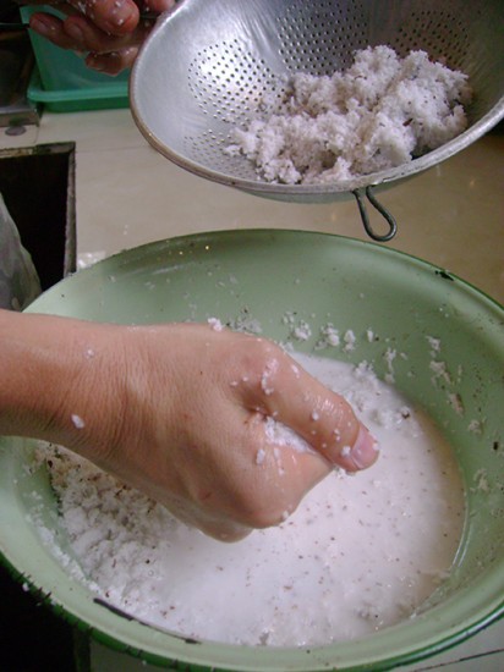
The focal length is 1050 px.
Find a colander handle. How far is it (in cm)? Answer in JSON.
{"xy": [379, 210], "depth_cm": 55.8}
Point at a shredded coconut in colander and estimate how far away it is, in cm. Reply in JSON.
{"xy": [356, 120], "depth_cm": 59.2}
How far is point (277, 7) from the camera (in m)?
0.63
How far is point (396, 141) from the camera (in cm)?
56.3
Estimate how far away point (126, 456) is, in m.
0.49
